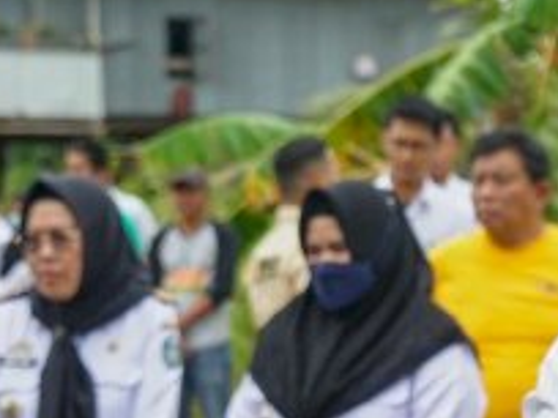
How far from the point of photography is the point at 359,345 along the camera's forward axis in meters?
4.11

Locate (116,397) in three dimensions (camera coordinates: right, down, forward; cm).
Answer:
(-40, 46, 431)

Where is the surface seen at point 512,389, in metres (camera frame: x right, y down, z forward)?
(0.61, 0.47, 4.67)

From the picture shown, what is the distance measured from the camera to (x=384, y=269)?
4.16 meters

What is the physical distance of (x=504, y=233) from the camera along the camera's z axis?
4.87 m

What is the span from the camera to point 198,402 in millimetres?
10072

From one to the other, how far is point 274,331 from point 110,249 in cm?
46

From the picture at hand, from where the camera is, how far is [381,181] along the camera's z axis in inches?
275

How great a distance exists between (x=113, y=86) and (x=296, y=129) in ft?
56.1

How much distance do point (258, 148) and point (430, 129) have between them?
3929 millimetres

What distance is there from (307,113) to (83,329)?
27.2ft

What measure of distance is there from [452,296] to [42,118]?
21376 mm

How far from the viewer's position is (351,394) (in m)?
4.05

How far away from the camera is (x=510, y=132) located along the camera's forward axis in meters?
5.00

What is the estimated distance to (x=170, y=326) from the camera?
14.7 feet

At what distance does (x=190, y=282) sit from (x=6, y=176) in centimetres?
1782

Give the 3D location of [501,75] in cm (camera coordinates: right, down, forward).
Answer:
(111, -66, 890)

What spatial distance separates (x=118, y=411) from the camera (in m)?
4.31
